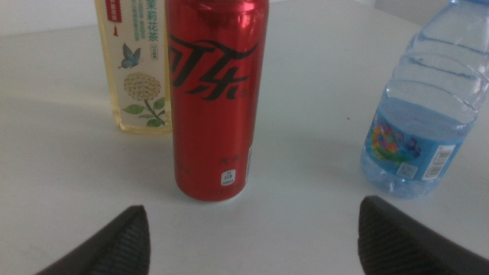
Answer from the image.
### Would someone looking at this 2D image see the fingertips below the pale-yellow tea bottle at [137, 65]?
yes

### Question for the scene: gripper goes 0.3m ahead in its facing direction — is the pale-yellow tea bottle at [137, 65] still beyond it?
no

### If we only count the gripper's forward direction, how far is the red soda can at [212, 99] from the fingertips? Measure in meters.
~0.09m

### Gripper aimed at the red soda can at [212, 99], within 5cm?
yes

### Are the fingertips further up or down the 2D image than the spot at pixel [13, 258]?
up

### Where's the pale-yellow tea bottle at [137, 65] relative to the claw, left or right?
left

